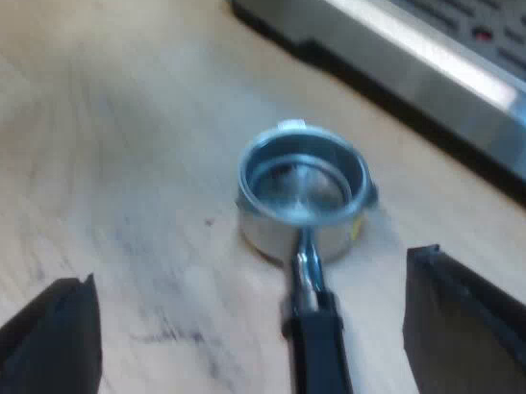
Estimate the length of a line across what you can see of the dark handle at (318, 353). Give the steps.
Physical span ≈ 2.1 cm
Opposite edges: (292, 358), (345, 350)
Span in pixels = √((345 - 292)² + (358 - 350)²) = 54 px
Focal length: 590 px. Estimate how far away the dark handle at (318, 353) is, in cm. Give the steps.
Distance = focal length × physical span / span in pixels = 590 × 2.1 / 54 = 22.9 cm
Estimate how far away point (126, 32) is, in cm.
37.7
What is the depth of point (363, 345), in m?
0.26
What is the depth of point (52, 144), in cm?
32.0
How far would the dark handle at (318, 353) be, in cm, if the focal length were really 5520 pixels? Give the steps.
Distance = focal length × physical span / span in pixels = 5520 × 2.1 / 54 = 214.7 cm
